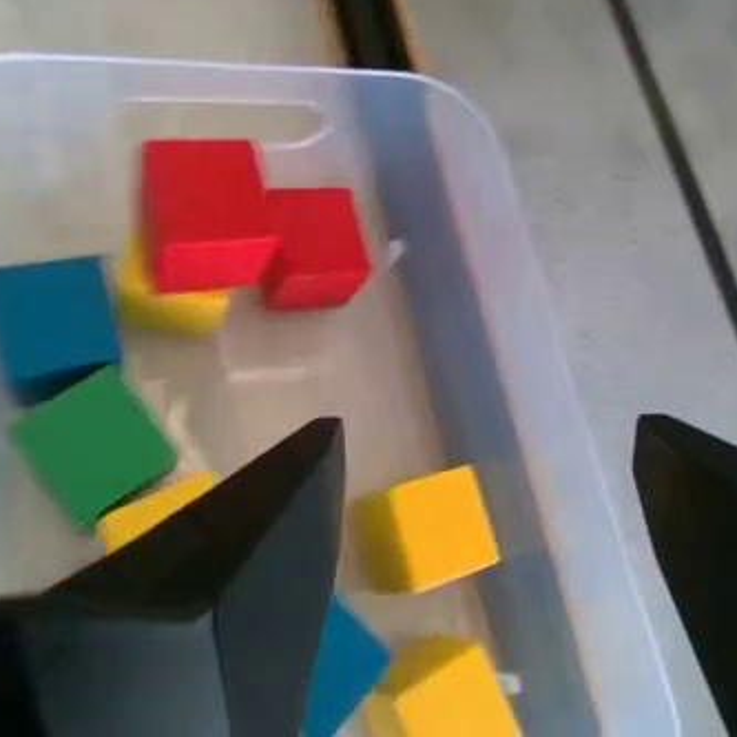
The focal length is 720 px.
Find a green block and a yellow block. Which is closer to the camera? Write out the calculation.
Green block: at (98, 450), depth ≈ 17.4 cm
Yellow block: at (421, 523), depth ≈ 20.5 cm
Depths: 17.4 < 20.5
Closer: green block
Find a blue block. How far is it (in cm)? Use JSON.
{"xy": [49, 297], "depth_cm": 18.4}
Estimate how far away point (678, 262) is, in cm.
154.5
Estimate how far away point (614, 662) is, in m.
0.200
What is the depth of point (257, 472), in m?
0.084
